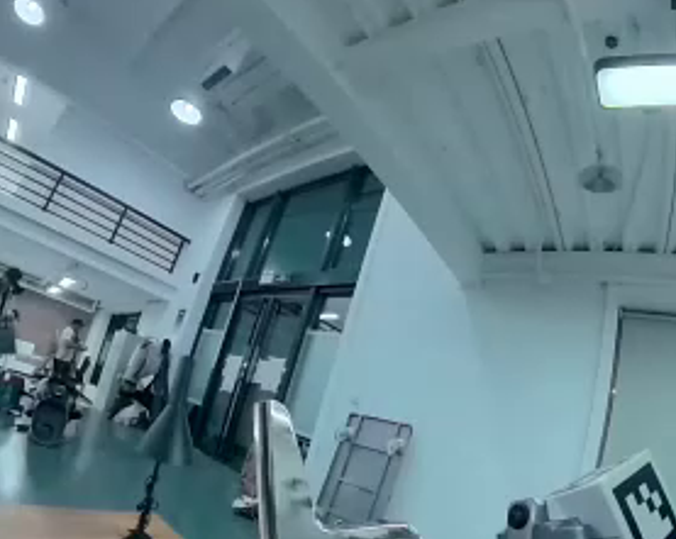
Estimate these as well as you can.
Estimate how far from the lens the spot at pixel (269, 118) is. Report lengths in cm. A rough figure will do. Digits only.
488
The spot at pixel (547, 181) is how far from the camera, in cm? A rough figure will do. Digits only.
207
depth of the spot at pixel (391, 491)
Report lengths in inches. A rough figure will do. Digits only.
93
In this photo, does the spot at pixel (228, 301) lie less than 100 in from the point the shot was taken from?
no
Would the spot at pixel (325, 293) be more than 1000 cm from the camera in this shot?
no
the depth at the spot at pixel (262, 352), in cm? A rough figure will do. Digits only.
445
